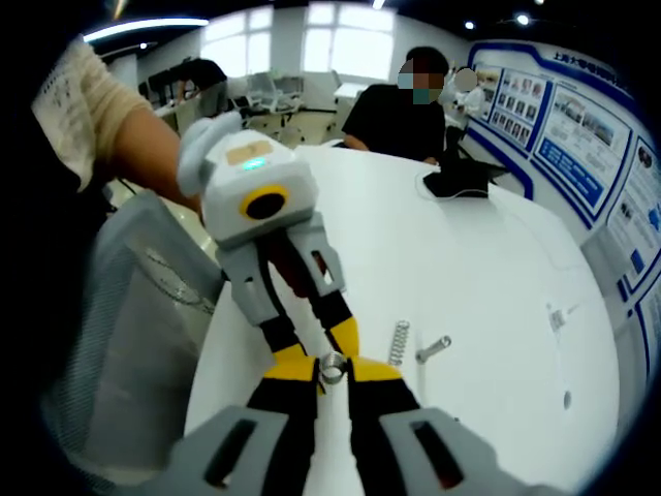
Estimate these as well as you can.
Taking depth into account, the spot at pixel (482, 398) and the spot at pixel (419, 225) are 0.310 m apart.
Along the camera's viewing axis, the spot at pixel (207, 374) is 0.185 m out.
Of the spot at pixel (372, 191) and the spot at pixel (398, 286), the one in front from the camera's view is the spot at pixel (398, 286).
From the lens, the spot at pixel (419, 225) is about 0.381 m away.
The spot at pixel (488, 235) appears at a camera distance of 0.391 m.
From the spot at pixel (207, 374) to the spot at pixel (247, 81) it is 3.462 m.
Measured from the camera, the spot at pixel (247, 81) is 2.171 m away.
